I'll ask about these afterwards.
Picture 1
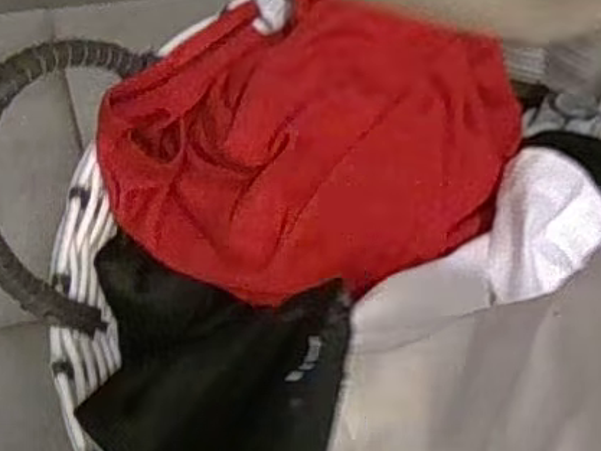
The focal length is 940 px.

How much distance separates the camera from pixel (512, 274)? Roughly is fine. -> Roughly 17 in.
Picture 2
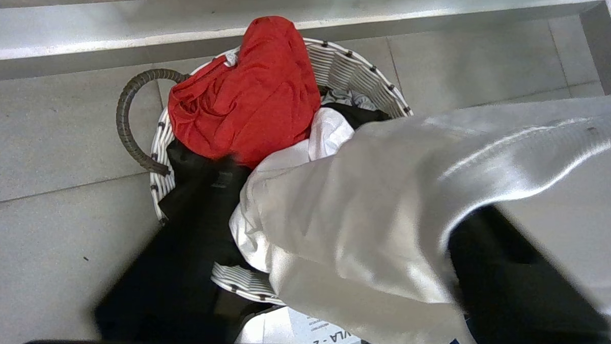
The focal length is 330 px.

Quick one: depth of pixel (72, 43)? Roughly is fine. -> Roughly 24 in.
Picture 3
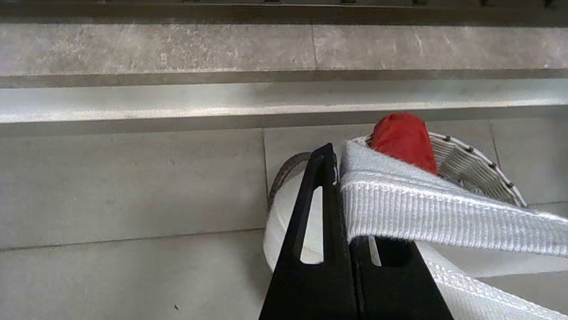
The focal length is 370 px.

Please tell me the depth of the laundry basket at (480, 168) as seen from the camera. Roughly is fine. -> Roughly 21 in.
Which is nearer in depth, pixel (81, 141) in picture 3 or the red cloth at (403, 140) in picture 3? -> The red cloth at (403, 140) in picture 3.
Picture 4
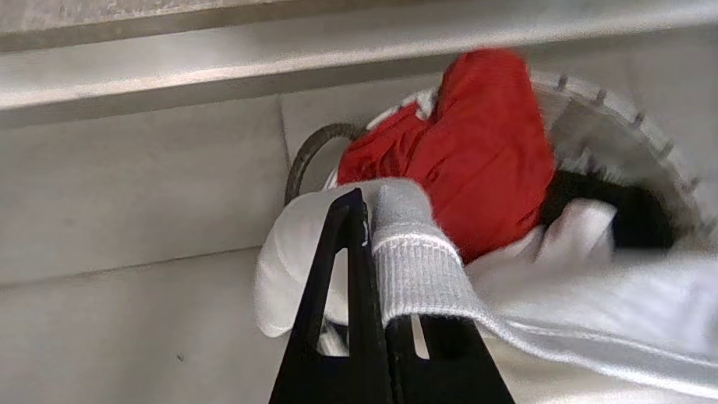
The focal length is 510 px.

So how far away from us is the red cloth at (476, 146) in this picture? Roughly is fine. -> Roughly 18 in.
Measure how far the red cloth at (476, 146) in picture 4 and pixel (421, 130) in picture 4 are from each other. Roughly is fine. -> Roughly 2 in.
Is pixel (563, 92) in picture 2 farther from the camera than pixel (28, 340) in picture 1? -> Yes.
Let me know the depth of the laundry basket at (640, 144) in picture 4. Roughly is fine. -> Roughly 20 in.
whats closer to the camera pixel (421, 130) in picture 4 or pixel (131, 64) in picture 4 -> Pixel (421, 130) in picture 4.
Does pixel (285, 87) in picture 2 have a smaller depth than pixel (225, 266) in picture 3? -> Yes.
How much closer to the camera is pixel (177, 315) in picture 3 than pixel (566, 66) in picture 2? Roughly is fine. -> 14 in.
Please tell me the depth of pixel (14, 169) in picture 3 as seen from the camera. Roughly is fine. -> Roughly 32 in.
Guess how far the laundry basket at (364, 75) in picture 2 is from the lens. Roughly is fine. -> Roughly 19 in.
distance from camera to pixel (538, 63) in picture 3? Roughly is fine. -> Roughly 27 in.
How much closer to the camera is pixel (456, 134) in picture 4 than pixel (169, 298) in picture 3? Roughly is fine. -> 11 in.
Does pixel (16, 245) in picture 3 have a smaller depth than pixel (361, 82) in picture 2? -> No.
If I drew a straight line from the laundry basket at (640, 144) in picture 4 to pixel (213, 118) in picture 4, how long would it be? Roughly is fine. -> Roughly 23 in.
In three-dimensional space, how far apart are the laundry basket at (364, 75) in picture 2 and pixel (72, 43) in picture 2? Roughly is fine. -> Roughly 22 in.
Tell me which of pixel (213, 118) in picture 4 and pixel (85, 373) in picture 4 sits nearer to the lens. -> Pixel (85, 373) in picture 4.
